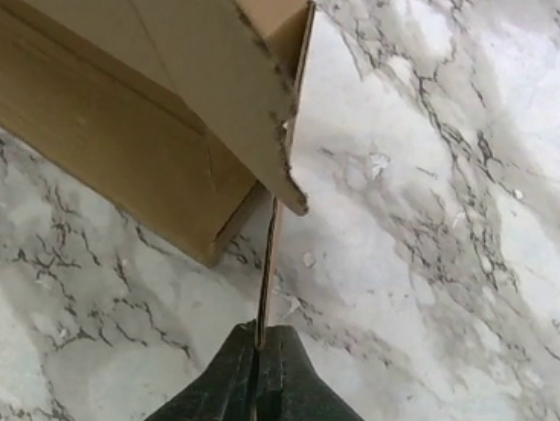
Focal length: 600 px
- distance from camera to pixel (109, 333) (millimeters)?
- 225 millimeters.
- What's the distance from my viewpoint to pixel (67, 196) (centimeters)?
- 24.7 centimeters.
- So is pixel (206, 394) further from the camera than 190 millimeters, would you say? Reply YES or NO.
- NO.
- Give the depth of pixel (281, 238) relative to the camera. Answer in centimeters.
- 24.2 centimeters.
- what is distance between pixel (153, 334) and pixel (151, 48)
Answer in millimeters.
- 121 millimeters.
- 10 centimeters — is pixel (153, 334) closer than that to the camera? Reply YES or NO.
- NO.
